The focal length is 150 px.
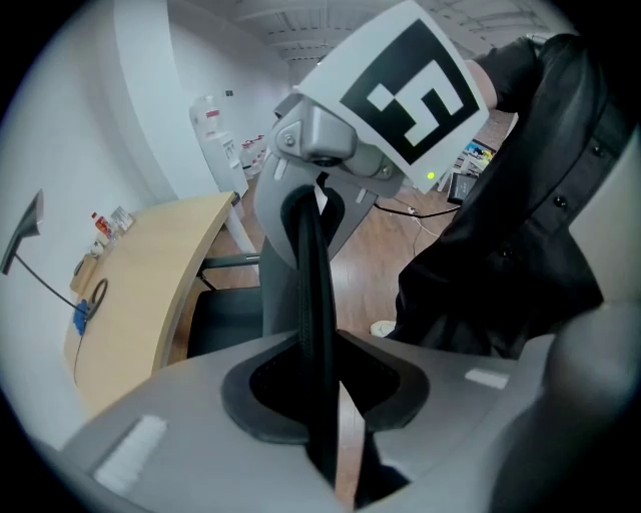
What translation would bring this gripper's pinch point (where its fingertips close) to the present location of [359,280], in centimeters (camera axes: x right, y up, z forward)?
(30.8, -14.5, 106.9)

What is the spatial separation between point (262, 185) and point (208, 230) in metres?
0.497

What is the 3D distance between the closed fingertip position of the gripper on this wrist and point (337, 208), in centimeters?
9.1

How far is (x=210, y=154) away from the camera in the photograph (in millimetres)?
1321

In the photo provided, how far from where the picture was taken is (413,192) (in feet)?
6.443

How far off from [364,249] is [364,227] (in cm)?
29.3

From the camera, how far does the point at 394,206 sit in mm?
1731

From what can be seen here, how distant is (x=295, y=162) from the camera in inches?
3.16

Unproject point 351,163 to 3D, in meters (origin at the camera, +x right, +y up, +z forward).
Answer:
(0.018, 0.053, 0.079)

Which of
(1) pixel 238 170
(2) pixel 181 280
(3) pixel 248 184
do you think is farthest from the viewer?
(3) pixel 248 184

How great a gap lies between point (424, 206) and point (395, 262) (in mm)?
1153

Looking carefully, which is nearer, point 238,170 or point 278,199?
point 278,199

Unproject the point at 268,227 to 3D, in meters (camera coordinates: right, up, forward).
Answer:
(-0.037, 0.020, 0.107)

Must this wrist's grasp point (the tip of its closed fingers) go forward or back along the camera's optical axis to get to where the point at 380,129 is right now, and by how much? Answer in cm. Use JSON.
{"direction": "back", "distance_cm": 5.1}

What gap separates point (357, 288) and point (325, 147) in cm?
115.7

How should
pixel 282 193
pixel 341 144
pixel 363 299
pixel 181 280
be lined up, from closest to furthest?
1. pixel 341 144
2. pixel 282 193
3. pixel 181 280
4. pixel 363 299

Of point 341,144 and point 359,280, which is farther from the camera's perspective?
point 359,280

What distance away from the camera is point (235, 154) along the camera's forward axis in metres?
1.601

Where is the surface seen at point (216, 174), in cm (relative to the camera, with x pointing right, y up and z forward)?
(-129.3, 101.6, 154.0)

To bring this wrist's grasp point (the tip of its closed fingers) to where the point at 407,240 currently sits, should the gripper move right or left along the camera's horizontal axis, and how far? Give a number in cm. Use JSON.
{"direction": "right", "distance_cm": 88.8}

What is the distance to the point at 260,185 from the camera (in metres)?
0.086

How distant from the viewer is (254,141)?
220.3 cm

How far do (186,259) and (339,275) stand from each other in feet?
3.342

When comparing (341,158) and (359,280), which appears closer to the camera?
(341,158)

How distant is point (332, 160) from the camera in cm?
7.1

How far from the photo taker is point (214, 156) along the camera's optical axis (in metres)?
1.358

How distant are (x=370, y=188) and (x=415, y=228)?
70.10 inches
